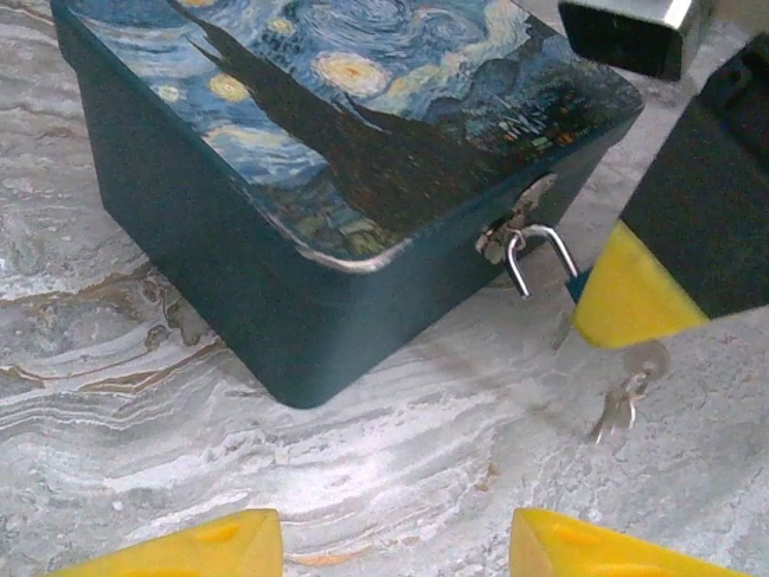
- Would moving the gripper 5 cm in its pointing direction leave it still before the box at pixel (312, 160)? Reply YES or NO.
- YES
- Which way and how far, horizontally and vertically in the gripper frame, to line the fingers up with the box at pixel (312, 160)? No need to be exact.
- 0.02 m to the left; 0.05 m up
